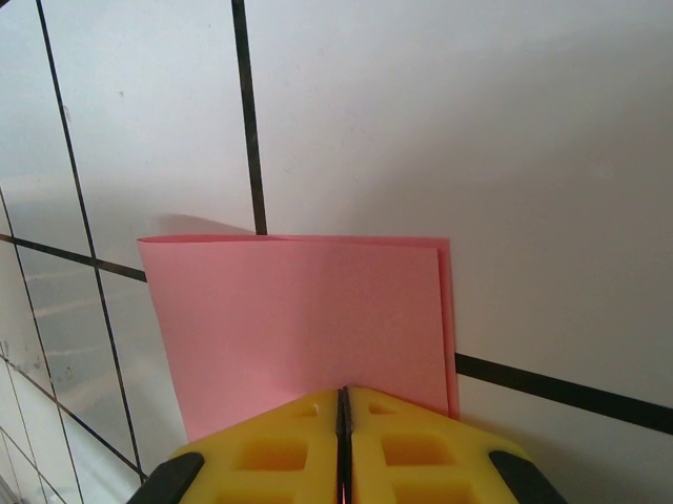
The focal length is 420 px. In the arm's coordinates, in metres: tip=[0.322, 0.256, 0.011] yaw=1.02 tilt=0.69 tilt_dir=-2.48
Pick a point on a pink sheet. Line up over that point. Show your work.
Pink sheet: pixel (271, 319)
Going straight down, the gripper lands at: (348, 406)
Gap right in the image ~ -0.020 m
Gap up in the image ~ 0.018 m
Image right, in the arm's axes = (cos(yaw), sin(yaw)) = (cos(1.02), sin(1.02)) = (0.523, 0.852)
Image up, in the arm's axes = (-sin(yaw), cos(yaw)) = (-0.852, 0.523)
Move = gap right * image right + gap up * image up = -0.020 * (0.523, 0.852) + 0.018 * (-0.852, 0.523) = (-0.026, -0.008) m
Goal = tip + move = (0.322, 0.256) + (-0.026, -0.008) = (0.296, 0.248) m
Distance to move = sqrt((-0.026)**2 + (-0.008)**2) = 0.027 m
Lined up to begin with (within 0.02 m)? 0.027 >= 0.02, so no
